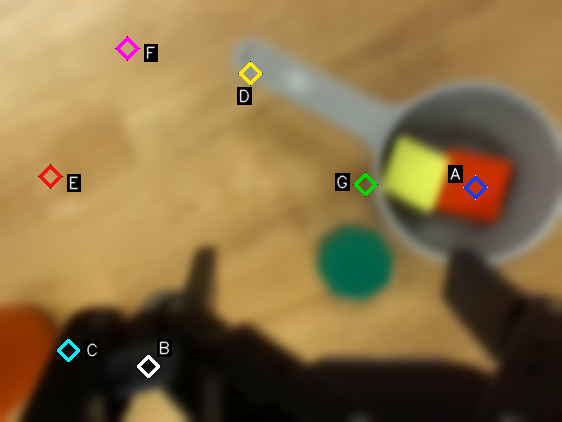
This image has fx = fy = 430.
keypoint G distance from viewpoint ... 0.266 m.
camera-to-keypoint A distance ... 0.231 m.
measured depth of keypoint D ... 0.213 m.
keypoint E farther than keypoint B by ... 0.159 m.
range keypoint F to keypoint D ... 0.107 m.
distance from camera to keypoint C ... 0.093 m.
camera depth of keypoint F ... 0.270 m.
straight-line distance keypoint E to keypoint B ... 0.207 m.
